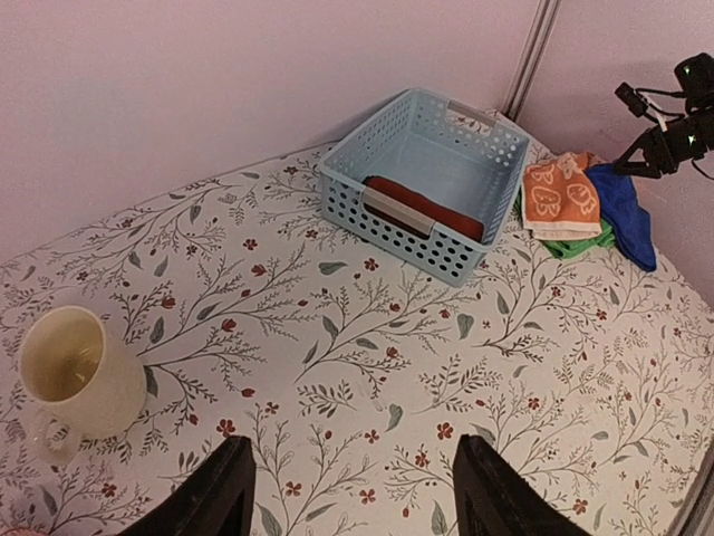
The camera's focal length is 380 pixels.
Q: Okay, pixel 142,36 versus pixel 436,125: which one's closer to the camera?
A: pixel 142,36
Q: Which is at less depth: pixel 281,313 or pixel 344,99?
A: pixel 281,313
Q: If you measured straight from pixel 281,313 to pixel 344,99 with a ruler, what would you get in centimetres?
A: approximately 33.4 cm
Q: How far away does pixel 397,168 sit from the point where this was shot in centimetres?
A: approximately 54.7 cm
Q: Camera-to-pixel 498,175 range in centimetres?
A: approximately 56.6 cm
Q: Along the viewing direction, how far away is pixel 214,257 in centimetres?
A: approximately 41.5 cm
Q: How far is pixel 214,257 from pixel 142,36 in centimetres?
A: approximately 26.3 cm
